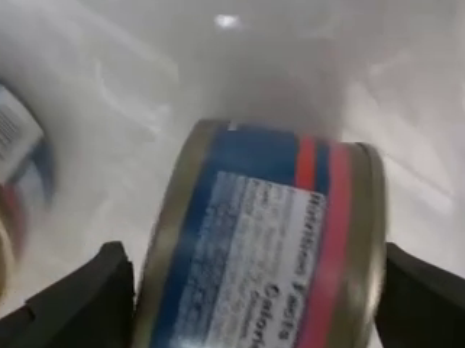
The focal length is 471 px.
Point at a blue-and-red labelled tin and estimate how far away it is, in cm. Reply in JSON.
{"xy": [261, 283], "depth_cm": 9.1}
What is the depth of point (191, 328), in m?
0.092
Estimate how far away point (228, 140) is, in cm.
10.8
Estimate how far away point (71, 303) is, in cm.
7.5
